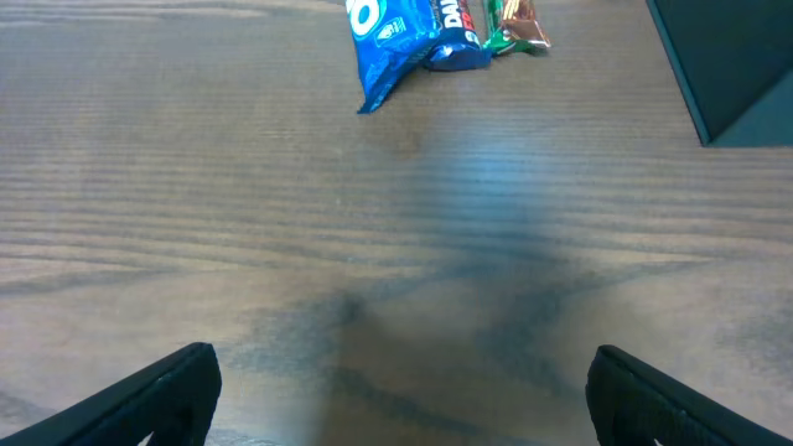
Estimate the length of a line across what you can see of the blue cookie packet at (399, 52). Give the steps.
Real span ≈ 4.0 cm
Endpoints: (357, 57), (433, 48)
Span in pixels = sqrt((433 - 357)^2 + (57 - 48)^2) = 77 px
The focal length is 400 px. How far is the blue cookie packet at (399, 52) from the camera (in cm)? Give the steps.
Depth = focal length * real span / span in pixels = 400 * 4.0 / 77 = 20.8 cm
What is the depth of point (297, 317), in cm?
17.9
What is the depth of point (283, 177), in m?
0.211
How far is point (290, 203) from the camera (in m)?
0.204
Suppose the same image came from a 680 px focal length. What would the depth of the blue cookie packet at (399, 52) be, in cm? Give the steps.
Depth = focal length * real span / span in pixels = 680 * 4.0 / 77 = 35.3 cm
